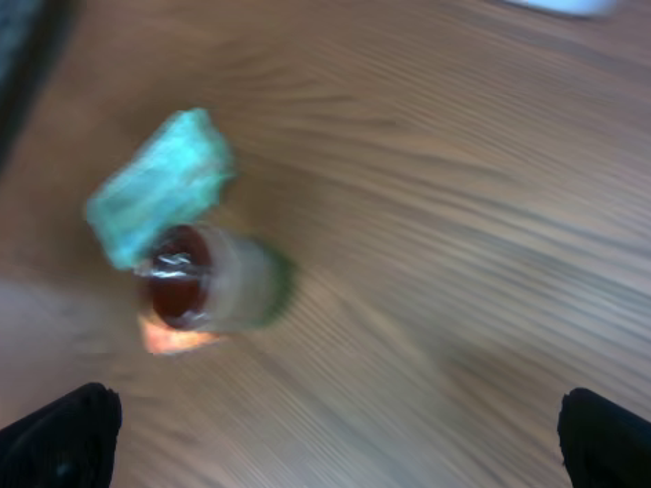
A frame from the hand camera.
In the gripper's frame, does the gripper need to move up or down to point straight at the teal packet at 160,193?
down
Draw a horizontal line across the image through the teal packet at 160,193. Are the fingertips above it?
no
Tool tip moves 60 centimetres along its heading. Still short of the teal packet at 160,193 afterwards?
no
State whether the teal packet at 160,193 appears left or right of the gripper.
left
